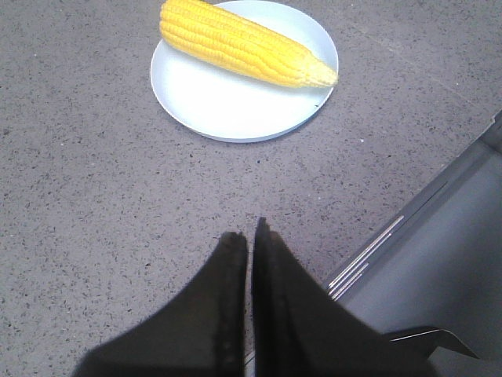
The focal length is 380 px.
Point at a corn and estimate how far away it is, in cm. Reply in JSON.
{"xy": [198, 27], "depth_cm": 35.7}
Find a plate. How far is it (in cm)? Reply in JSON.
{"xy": [223, 105], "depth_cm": 37.0}
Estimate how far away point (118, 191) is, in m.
0.33
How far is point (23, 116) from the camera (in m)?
0.38
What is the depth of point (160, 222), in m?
0.32
